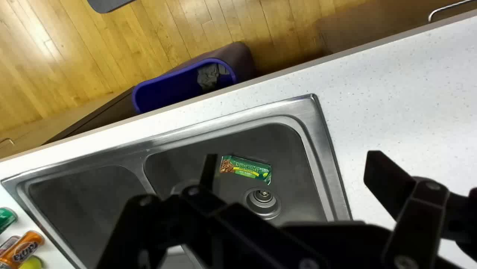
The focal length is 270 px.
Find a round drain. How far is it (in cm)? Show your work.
Location: (262, 202)
Endpoints: (247, 190), (278, 214)
Apparent size = √((278 − 247)² + (214 − 190)²) = 39 px
Actual size ≈ 10.8 cm
Distance from the camera = focal length × actual size ÷ apparent size = 270 × 10.8 ÷ 39 = 74.8 cm
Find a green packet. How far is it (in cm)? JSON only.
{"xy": [252, 169], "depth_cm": 69.2}
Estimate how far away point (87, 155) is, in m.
0.620
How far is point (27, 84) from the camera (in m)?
1.639
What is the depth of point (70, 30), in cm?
142.0
